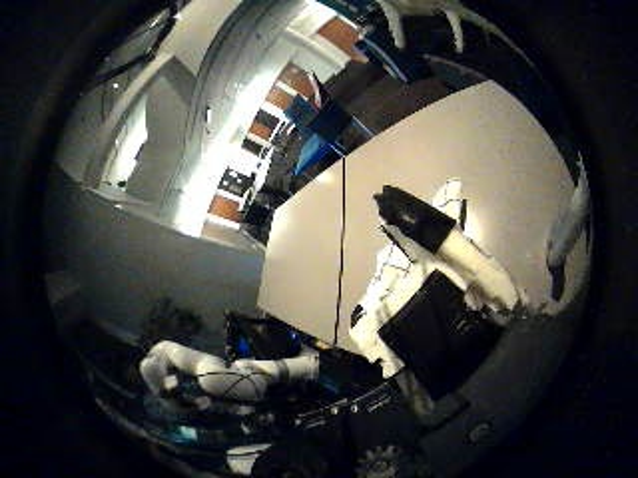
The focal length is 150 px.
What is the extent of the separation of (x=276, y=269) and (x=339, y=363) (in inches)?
26.41

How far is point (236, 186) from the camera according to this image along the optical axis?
5163 mm

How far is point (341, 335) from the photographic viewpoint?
423 mm

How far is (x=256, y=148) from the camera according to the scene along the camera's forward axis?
5013 mm

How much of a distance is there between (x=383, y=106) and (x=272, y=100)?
3.83 m

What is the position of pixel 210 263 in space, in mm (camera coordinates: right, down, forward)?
(-1440, 374, 1751)

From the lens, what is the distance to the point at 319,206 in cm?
78.6

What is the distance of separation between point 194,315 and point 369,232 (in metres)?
2.42

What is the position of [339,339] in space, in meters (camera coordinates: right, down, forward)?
(0.071, 0.331, 0.422)

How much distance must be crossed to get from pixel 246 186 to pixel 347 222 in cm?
580.2

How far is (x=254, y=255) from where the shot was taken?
2.12 metres

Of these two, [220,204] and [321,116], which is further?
[220,204]

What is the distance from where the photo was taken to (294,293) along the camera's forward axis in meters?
0.71

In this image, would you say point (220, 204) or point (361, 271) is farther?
point (220, 204)

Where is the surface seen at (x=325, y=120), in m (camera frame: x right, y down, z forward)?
(0.090, -1.263, 1.396)

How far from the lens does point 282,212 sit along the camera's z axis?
4.066ft

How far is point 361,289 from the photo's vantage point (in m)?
0.43

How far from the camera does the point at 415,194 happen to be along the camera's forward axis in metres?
0.39

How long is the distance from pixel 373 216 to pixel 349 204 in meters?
0.14

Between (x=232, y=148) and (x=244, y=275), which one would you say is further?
(x=232, y=148)

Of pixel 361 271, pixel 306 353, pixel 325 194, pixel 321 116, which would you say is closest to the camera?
pixel 361 271

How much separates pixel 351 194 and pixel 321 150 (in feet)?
4.77

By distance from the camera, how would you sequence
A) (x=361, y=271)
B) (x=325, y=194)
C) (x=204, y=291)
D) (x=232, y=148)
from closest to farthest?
(x=361, y=271) < (x=325, y=194) < (x=204, y=291) < (x=232, y=148)
